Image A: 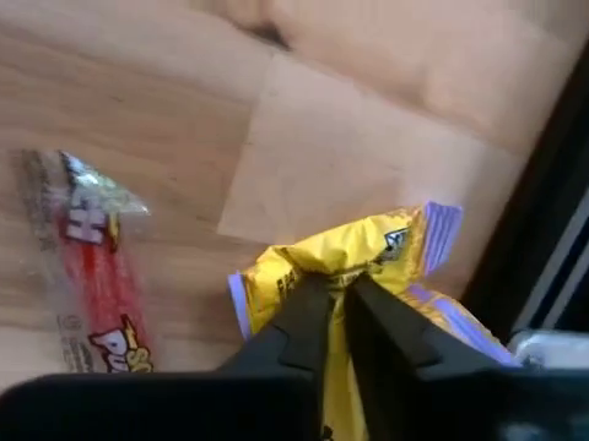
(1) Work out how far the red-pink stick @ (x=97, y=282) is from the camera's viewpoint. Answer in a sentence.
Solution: I'd say 0.099 meters.
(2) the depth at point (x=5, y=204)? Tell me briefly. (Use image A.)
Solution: Depth: 0.088 meters.
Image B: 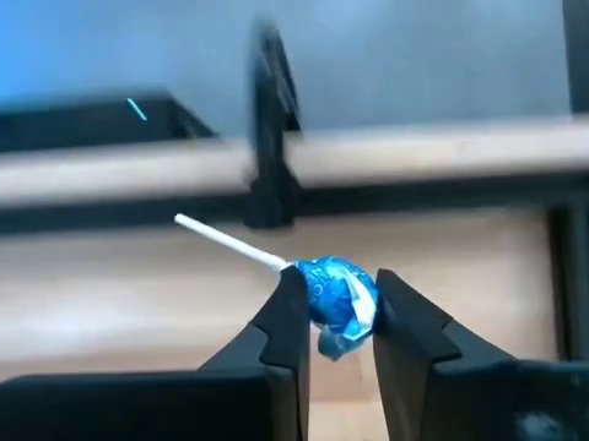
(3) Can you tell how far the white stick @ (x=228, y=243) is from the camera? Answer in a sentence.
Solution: Its depth is about 0.226 meters.
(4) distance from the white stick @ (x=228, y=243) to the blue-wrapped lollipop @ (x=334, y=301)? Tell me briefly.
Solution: roughly 0.140 meters
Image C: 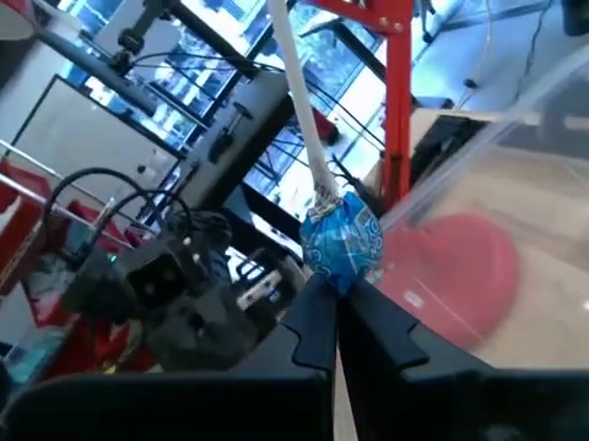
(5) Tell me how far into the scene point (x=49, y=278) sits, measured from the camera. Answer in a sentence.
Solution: Point (x=49, y=278) sits about 2.081 meters away.
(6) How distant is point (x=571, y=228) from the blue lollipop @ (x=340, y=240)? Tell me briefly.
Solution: 0.330 meters or so.
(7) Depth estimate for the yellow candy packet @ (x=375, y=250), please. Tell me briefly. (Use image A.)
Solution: Somewhere near 0.107 meters.
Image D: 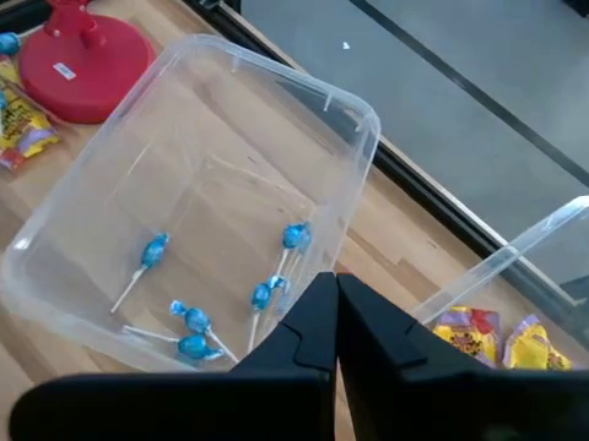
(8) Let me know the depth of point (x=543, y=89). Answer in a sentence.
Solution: I'd say 1.925 meters.
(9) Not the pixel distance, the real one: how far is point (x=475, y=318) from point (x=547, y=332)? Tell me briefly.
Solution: Around 0.100 meters, point to point.
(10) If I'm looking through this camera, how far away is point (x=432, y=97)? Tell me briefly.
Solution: 1.779 meters or so.
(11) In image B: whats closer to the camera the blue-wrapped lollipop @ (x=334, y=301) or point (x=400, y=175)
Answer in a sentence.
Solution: I'd say the blue-wrapped lollipop @ (x=334, y=301).
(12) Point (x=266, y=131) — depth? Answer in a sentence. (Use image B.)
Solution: It's about 0.192 meters away.
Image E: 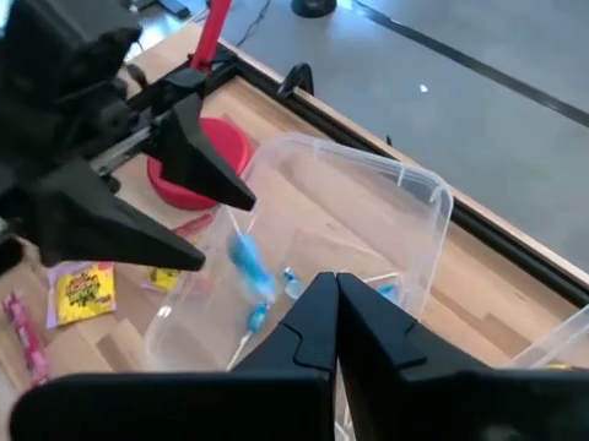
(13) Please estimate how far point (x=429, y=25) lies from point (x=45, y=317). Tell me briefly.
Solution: Roughly 2.189 meters in a straight line.
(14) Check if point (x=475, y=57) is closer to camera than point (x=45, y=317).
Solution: no
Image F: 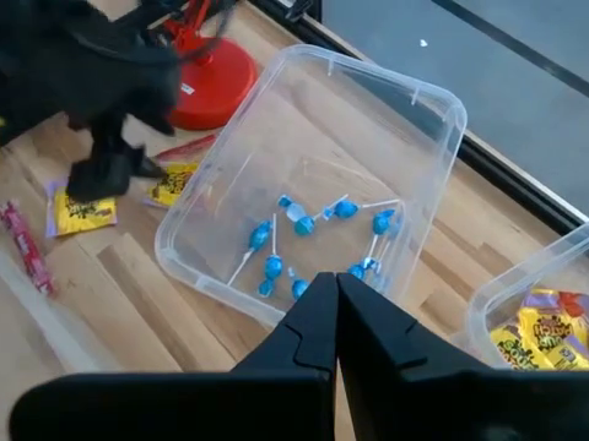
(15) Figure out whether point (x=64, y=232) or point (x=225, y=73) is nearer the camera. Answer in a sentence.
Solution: Point (x=64, y=232) is the nearer one.
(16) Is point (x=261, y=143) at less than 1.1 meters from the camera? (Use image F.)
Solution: yes
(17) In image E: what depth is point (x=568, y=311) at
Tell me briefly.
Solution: Depth: 0.432 meters.
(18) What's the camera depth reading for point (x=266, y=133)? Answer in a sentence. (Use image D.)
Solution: That's 0.490 meters.
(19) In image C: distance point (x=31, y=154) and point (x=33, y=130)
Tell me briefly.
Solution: About 0.141 meters.
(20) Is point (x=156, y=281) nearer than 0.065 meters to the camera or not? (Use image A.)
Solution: no
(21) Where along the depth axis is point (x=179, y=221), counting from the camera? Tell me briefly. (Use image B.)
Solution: Somewhere near 0.226 meters.
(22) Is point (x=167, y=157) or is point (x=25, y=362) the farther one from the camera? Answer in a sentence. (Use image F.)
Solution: I'd go with point (x=167, y=157).
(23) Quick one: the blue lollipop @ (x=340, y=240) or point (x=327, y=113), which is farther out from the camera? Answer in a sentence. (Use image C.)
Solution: Point (x=327, y=113) is further away.
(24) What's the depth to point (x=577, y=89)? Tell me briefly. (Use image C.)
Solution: 0.382 meters, roughly.
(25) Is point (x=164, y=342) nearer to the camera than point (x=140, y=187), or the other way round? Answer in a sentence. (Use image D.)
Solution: Point (x=164, y=342) is in front.
